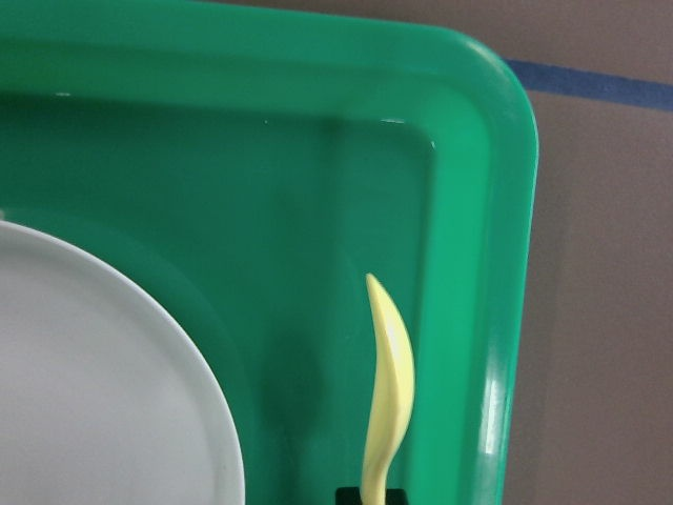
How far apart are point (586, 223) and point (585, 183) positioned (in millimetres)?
16

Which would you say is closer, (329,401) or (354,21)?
(354,21)

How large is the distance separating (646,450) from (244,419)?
0.556ft

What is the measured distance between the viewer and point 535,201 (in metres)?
0.188

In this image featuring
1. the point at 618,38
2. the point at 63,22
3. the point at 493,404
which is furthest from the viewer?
the point at 618,38

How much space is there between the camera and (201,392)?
0.552 ft

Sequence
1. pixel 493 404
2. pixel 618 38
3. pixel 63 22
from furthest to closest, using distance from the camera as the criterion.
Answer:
pixel 618 38
pixel 493 404
pixel 63 22

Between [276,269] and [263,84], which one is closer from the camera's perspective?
[263,84]

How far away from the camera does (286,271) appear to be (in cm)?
18.1

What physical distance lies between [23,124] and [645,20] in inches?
9.01

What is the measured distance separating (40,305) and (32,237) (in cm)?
2.9

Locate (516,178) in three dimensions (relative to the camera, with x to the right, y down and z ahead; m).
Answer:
(0.057, -0.024, 0.153)

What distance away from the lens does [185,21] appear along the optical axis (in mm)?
138

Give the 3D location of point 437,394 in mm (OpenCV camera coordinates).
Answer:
(37, 51, 179)

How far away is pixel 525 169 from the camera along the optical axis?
0.152m

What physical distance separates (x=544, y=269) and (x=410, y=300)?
0.055 metres

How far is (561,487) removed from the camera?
8.07 inches

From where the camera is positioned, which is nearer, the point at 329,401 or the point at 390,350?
the point at 390,350

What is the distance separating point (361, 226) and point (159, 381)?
0.091 m

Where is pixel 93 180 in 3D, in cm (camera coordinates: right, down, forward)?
(-8.5, -2.6, 17.1)

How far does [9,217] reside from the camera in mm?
170

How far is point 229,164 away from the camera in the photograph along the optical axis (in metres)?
0.175

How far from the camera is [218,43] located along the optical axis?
0.140m
